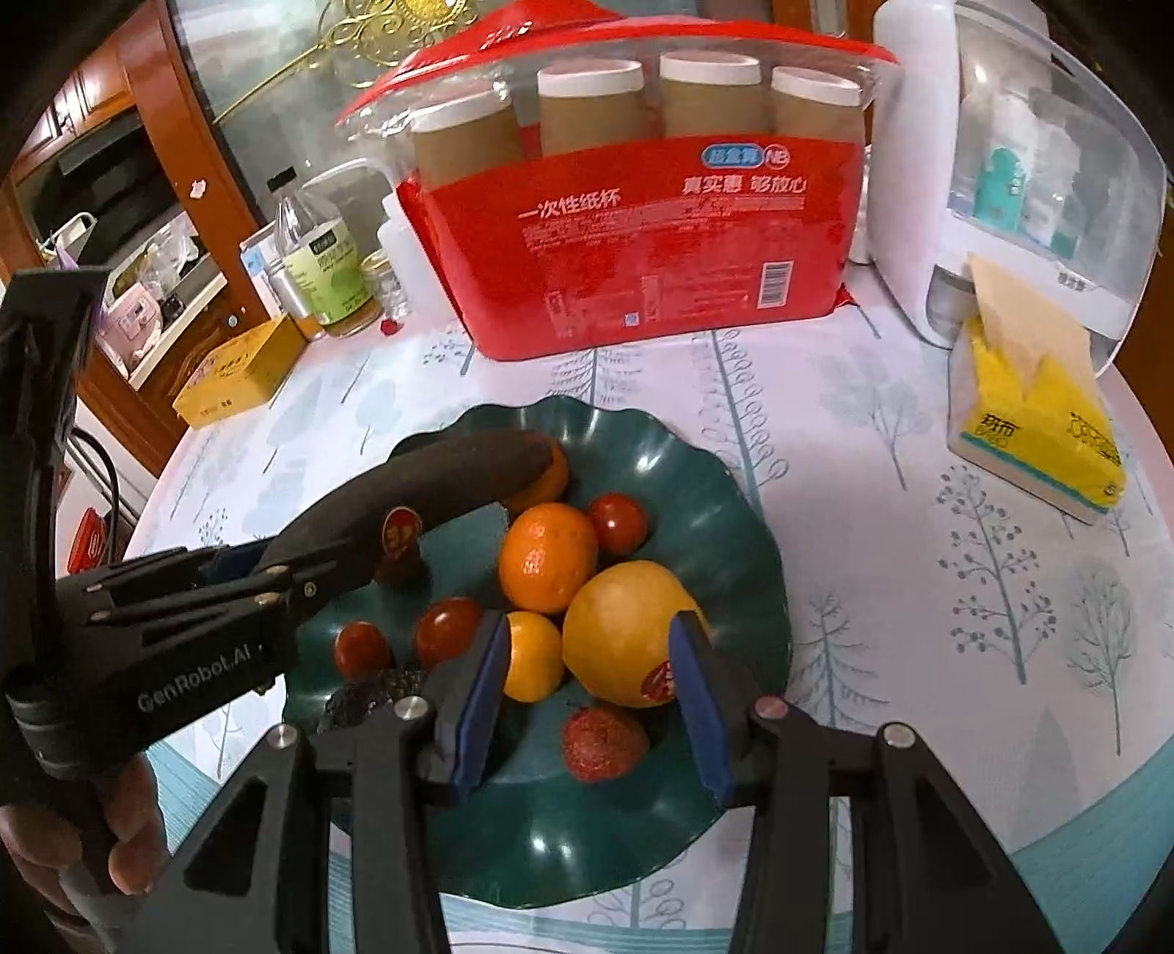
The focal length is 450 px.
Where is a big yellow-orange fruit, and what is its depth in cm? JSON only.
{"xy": [624, 630], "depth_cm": 14.1}
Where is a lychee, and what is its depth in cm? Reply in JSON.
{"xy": [602, 742], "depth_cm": 13.7}
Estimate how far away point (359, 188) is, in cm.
31.1
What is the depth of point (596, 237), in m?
0.22
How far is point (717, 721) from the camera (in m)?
0.07
